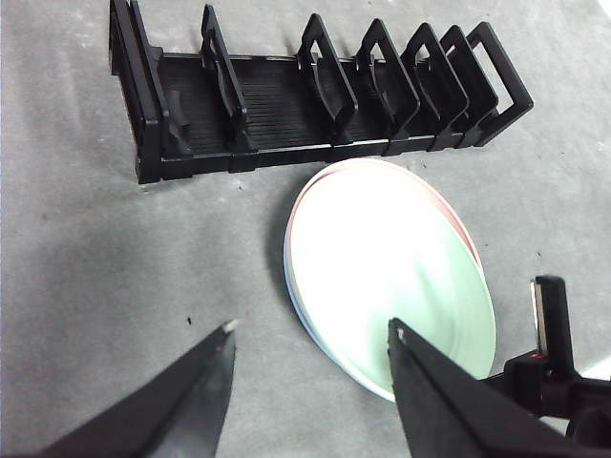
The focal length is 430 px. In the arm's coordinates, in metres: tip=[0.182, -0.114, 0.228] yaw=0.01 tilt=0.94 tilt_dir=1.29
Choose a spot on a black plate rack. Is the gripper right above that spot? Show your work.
Black plate rack: at (316, 106)
Spot straight below the gripper: (200, 420)
Gap right in the picture ≈ 0.074 m
Gap up in the picture ≈ 0.286 m
Picture right, in the arm's axes = (cos(yaw), sin(yaw)) = (cos(0.01), sin(0.01)) = (1.000, 0.010)
Picture up, in the arm's axes = (-sin(yaw), cos(yaw)) = (-0.010, 1.000)
Move = gap right × picture right + gap up × picture up = 0.074 × (1.000, 0.010) + 0.286 × (-0.010, 1.000) = (0.071, 0.287) m
Target = tip + move = (0.182, -0.114) + (0.071, 0.287) = (0.253, 0.173) m
Length of the move = √(0.071² + 0.287²) = 0.296 m
Lined up (within 0.02 m)? 0.296 ≥ 0.02, so no
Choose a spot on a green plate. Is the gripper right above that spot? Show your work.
Green plate: at (391, 276)
Spot straight below the gripper: (200, 420)
Gap right in the picture ≈ 0.158 m
Gap up in the picture ≈ 0.126 m
Picture right, in the arm's axes = (cos(yaw), sin(yaw)) = (cos(0.01), sin(0.01)) = (1.000, 0.010)
Picture up, in the arm's axes = (-sin(yaw), cos(yaw)) = (-0.010, 1.000)
Move = gap right × picture right + gap up × picture up = 0.158 × (1.000, 0.010) + 0.126 × (-0.010, 1.000) = (0.157, 0.128) m
Target = tip + move = (0.182, -0.114) + (0.157, 0.128) = (0.339, 0.014) m
Length of the move = √(0.157² + 0.128²) = 0.203 m
Lined up (within 0.02 m)? 0.203 ≥ 0.02, so no
